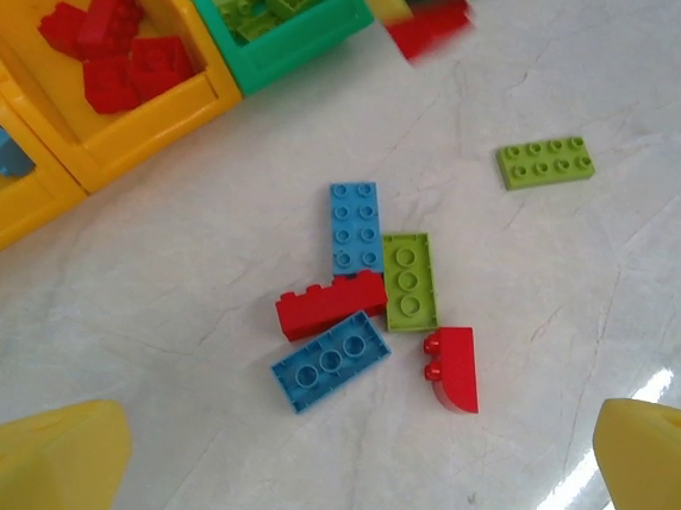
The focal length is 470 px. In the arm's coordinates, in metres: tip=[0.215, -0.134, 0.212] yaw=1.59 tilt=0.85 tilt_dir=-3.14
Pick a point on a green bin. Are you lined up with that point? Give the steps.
Green bin: pixel (298, 48)
Spot straight below the gripper: (353, 436)
Offset right in the image ≈ -0.039 m
Offset up in the image ≈ 0.257 m
Image right, in the arm's axes = (cos(yaw), sin(yaw)) = (cos(1.59), sin(1.59)) = (-0.019, 1.000)
Image up, in the arm's axes = (-sin(yaw), cos(yaw)) = (-1.000, -0.019)
Move = offset right × image right + offset up × image up = -0.039 × (-0.019, 1.000) + 0.257 × (-1.000, -0.019) = (-0.256, -0.044) m
New position = tip + move = (0.215, -0.134) + (-0.256, -0.044) = (-0.041, -0.178) m
Distance to move = √((-0.256)² + (-0.044)²) = 0.260 m
Lined up (within 0.02 m)? 0.260 ≥ 0.02, so no
